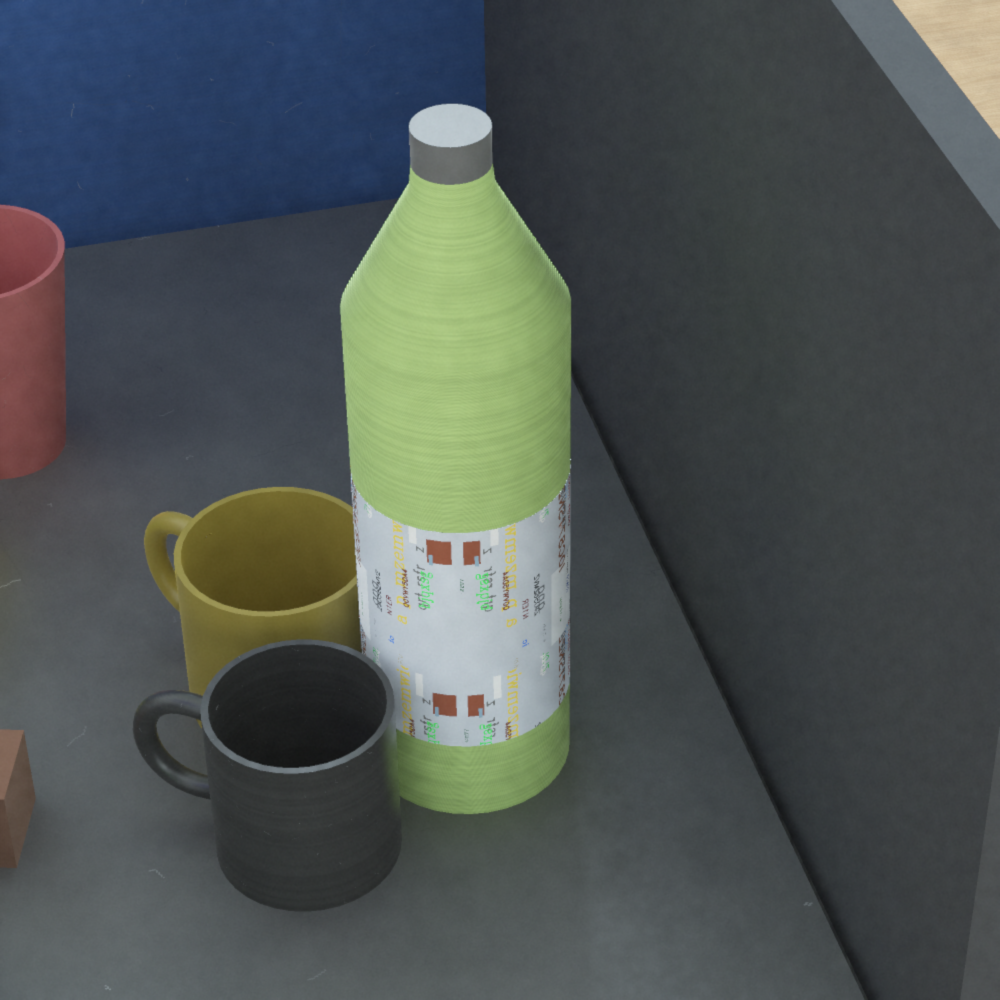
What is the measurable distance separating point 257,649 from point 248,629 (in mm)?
18

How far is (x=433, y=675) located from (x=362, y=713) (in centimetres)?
4.4

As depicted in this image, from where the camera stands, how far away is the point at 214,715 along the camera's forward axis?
42.53 inches

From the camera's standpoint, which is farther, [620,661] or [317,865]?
[620,661]

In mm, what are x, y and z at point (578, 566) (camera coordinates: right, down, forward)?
(37, 31, 1251)

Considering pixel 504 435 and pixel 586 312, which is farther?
pixel 586 312

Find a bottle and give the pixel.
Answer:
[463, 476]

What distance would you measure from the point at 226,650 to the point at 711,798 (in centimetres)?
21.5

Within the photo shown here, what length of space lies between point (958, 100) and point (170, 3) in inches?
25.59

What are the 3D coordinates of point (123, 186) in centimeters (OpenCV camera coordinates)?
(-20.7, -17.2, 146.5)

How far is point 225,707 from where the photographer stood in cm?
109.1

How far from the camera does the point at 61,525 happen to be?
1.280 metres

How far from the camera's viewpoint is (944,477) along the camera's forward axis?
0.878 meters

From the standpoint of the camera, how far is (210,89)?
144.2cm

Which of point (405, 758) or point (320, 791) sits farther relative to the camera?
point (405, 758)

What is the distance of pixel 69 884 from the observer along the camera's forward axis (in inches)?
43.30

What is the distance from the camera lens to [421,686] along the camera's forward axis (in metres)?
1.086

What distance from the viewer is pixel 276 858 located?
3.505 ft
